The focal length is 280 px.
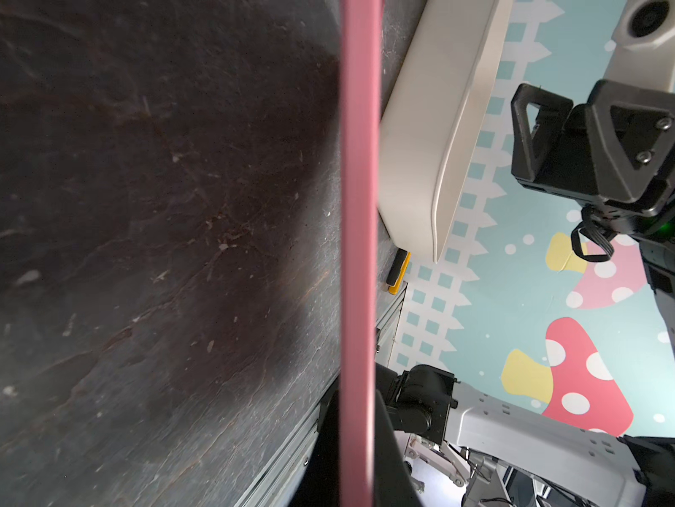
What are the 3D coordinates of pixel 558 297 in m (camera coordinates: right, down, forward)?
(0.476, 0.089, 0.598)

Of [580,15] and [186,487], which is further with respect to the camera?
[580,15]

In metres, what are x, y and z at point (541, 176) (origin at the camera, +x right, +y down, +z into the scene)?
(0.179, -0.063, 0.243)

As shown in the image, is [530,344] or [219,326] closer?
[219,326]

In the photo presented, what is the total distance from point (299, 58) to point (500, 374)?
775 mm

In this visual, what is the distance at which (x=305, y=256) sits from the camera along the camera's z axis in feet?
0.792

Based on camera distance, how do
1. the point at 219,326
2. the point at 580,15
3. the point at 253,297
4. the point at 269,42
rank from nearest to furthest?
the point at 269,42 → the point at 219,326 → the point at 253,297 → the point at 580,15

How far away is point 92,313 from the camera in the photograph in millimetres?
108

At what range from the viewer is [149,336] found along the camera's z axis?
132 mm

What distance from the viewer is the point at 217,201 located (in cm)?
14.2

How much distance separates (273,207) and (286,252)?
0.040m

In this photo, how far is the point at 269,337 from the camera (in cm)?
22.7

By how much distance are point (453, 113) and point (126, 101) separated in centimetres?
24.0

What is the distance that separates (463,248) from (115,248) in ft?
2.232

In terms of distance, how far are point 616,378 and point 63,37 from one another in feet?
2.896

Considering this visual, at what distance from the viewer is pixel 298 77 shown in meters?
0.168

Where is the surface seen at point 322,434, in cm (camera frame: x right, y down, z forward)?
(-0.4, 4.2, 7.2)

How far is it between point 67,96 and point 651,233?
1.273 feet

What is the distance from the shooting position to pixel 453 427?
0.369 meters

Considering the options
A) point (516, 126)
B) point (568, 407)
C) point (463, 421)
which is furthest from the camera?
point (568, 407)

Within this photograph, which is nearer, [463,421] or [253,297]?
[253,297]

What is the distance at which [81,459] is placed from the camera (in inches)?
4.77

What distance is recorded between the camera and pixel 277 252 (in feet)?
0.666
